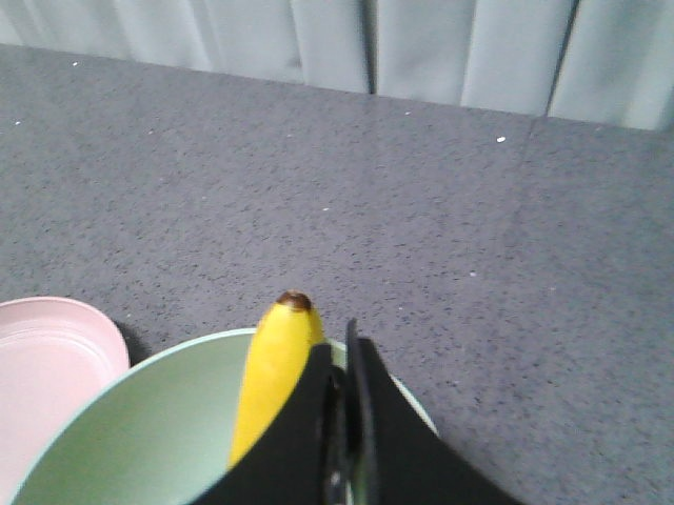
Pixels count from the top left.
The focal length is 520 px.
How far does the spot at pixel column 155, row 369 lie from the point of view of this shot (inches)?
10.7 inches

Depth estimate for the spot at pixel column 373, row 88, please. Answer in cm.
61.7 centimetres

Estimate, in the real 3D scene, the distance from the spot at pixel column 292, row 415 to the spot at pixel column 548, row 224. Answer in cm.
41.3 centimetres

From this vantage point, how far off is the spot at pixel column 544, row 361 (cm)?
35.7 centimetres

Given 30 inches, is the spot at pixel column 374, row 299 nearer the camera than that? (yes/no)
yes

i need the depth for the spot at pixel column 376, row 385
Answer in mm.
91 millimetres

